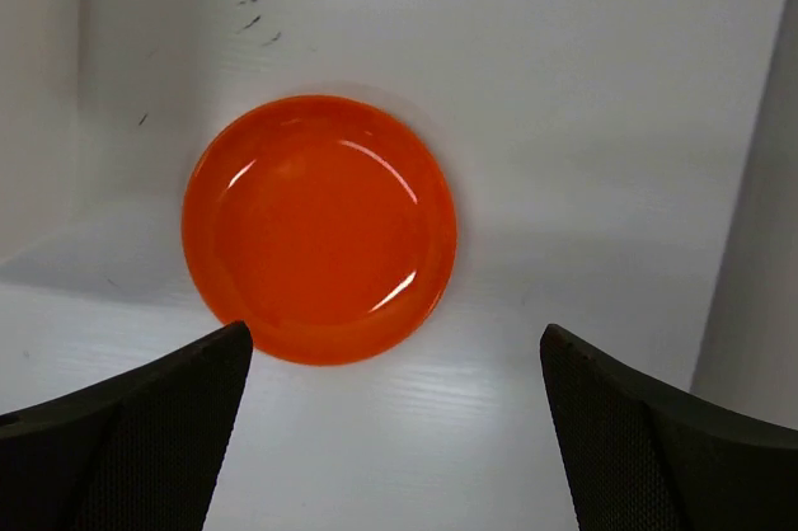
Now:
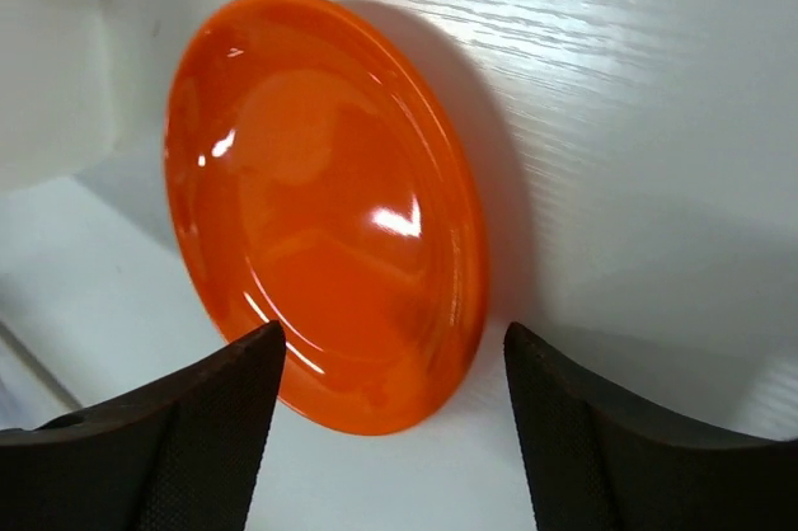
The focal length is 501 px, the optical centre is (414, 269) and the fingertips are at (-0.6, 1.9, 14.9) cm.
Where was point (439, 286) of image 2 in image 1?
[427, 243]
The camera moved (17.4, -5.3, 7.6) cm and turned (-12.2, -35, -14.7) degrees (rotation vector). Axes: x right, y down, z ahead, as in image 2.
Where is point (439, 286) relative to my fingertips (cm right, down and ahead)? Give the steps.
Same point in image 1: (427, 243)
Lens distortion: small
Corrected for the turn = (427, 243) rotated by (12.2, 35, 14.7) degrees = (816, 164)
Shift in x = 816 - 439 = 377 px
Pixels from centre = 816 - 414 = 402 px
Depth = (focal length * move right - pixels from centre * move ahead) / shift = (501 * 17.4 - 402 * 7.6) / 377 = (8717.4 - 3055.2) / 377 = 5662.2 / 377 = 15.0 cm
Right of the camera = (x - centre x) * depth / focal length = (439 - 414) * 15.0 / 501 = 0.7 cm
Down from the camera = (y - centre y) * depth / focal length = (286 - 269) * 15.0 / 501 = 0.5 cm
Offset = (right, down, depth) - fingertips = (0.7, 0.5, 15.0) - (-0.6, 1.9, 14.9) = (1.3, -1.4, 0.1) cm
Between the fingers? maybe
